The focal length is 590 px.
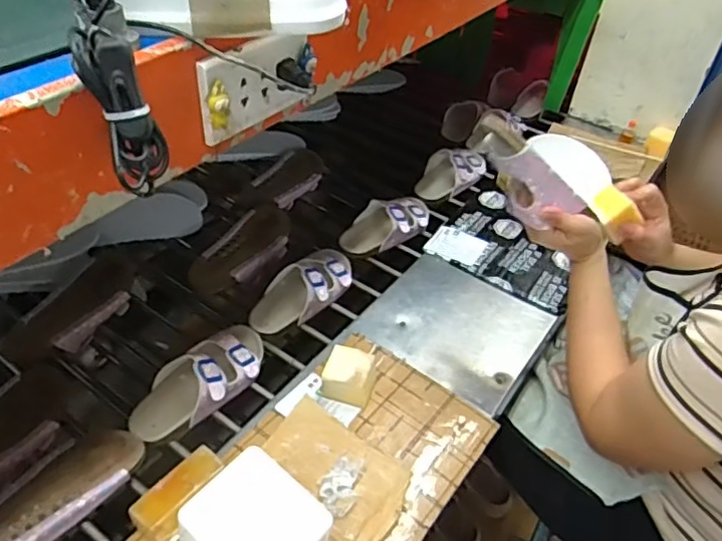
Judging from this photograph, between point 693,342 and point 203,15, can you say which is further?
point 693,342

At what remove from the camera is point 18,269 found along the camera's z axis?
918 mm

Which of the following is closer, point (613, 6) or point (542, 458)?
point (542, 458)

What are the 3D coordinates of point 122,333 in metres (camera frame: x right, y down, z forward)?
(-0.692, 0.183, 1.717)

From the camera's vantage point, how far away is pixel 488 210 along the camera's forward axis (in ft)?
3.638

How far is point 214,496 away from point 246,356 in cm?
30.2

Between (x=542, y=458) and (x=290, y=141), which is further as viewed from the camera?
(x=290, y=141)

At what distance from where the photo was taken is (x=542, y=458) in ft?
2.734

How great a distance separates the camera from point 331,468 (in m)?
0.666

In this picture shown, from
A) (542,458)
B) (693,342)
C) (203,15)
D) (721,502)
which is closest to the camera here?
(203,15)

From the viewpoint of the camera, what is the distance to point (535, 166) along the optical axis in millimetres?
670

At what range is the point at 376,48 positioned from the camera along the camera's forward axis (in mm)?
639

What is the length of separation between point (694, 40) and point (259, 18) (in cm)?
109.9

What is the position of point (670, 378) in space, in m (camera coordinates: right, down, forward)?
(0.305, 0.107, 0.585)

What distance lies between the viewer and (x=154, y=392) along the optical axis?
78.8cm

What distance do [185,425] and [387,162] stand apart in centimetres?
118.5

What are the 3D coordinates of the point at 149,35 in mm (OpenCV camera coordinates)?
(-149, -165, 415)

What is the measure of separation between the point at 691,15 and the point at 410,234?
0.723m

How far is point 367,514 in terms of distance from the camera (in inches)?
25.29

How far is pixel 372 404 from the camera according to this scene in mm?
760

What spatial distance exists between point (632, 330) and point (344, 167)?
4.038ft

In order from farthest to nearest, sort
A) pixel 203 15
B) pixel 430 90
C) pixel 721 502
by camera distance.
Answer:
pixel 430 90
pixel 721 502
pixel 203 15

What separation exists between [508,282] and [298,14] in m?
0.631
